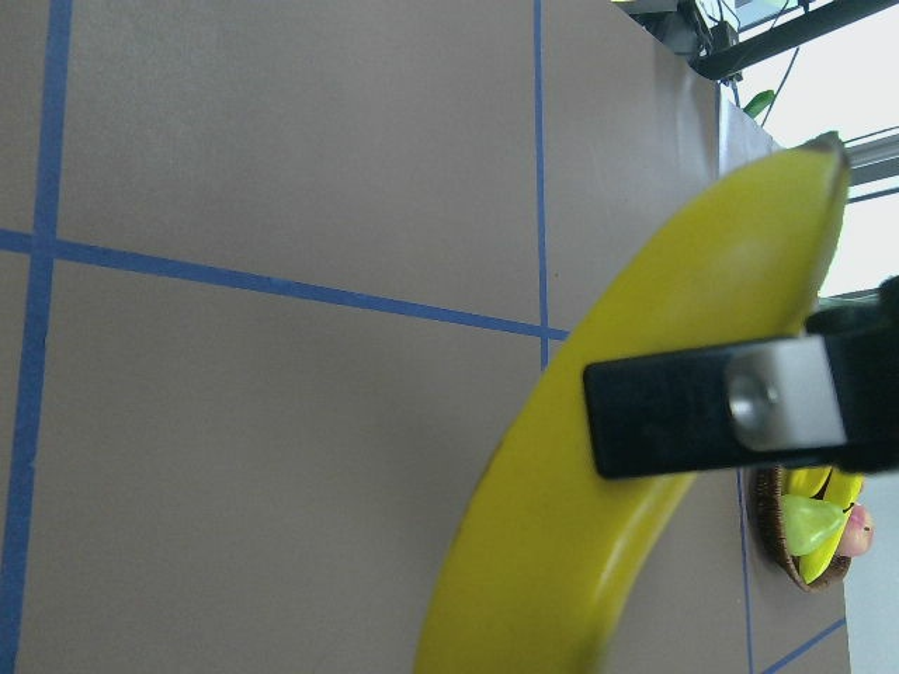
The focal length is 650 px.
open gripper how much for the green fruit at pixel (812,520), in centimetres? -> ~7.4 centimetres.
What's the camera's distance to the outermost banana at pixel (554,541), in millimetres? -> ~115 millimetres.
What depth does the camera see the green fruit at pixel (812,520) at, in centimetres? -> ~83.4 centimetres.
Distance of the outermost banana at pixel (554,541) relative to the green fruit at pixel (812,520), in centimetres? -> ~87.0 centimetres.
